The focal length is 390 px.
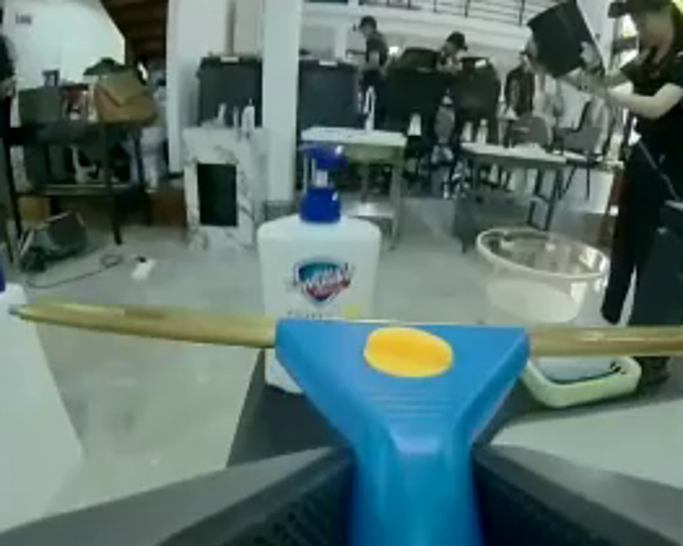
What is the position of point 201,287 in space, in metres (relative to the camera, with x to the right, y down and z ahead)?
(-0.902, 0.094, 2.529)

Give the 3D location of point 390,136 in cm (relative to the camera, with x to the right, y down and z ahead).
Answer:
(38.0, -110.5, 305.7)

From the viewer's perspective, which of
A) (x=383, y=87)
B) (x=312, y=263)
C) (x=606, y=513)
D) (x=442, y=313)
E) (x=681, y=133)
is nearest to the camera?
(x=606, y=513)

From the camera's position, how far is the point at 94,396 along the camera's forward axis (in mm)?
1556

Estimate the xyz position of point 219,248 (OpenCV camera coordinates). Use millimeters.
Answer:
(-954, -188, 3077)

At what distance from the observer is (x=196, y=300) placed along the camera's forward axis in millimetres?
2392

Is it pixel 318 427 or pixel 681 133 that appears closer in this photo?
pixel 318 427

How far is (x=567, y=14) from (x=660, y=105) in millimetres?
534

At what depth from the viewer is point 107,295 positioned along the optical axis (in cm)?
239.8

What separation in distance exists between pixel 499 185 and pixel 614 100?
7.967ft

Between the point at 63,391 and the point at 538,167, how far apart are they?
3.347 metres

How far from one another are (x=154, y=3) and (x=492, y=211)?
4.616m

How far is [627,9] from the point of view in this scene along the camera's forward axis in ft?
3.811

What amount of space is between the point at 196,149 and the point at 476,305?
7.321 ft

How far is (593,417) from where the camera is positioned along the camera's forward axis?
1.063 ft

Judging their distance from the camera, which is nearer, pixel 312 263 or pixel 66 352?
pixel 312 263

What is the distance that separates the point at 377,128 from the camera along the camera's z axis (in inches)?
133.92

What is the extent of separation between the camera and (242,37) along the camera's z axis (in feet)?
13.886

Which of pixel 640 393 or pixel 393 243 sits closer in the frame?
pixel 640 393

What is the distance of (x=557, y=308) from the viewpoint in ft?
5.738

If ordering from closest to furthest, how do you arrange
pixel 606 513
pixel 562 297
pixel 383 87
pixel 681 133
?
1. pixel 606 513
2. pixel 681 133
3. pixel 562 297
4. pixel 383 87

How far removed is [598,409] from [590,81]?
4.943ft

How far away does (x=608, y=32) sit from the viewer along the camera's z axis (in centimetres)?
679.2
